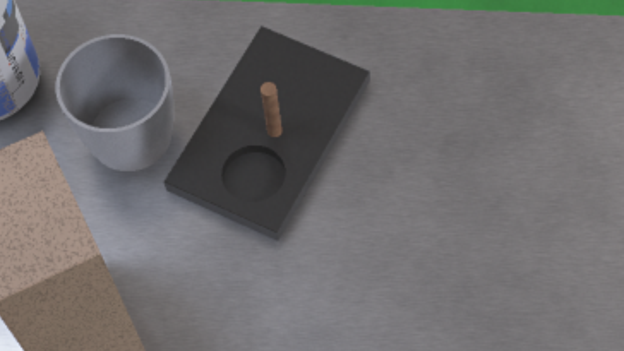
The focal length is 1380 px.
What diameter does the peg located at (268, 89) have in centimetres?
roughly 0.9 centimetres
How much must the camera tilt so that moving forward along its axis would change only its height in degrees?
roughly 27°
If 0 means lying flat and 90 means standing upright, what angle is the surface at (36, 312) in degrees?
roughly 90°
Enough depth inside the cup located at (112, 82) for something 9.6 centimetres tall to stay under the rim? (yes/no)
no
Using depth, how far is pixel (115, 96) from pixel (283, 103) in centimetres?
roughly 10.9 centimetres
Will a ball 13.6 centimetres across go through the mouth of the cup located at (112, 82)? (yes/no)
no
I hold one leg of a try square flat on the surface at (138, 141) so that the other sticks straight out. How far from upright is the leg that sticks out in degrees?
roughly 86°
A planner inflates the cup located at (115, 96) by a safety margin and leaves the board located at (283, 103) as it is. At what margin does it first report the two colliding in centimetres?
roughly 1.1 centimetres
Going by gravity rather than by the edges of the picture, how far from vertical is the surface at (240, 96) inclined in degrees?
roughly 90°
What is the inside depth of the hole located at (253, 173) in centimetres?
roughly 1.0 centimetres
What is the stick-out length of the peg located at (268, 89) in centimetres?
roughly 5.2 centimetres
